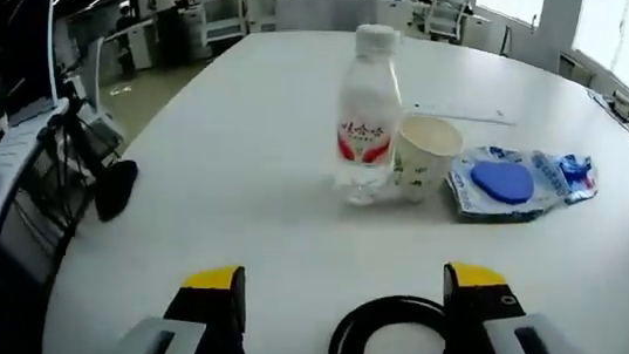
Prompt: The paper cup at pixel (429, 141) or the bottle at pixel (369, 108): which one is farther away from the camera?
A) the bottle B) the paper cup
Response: B

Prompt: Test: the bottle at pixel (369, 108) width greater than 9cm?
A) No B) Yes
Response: A

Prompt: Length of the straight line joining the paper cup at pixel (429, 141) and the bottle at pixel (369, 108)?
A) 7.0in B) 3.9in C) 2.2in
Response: B

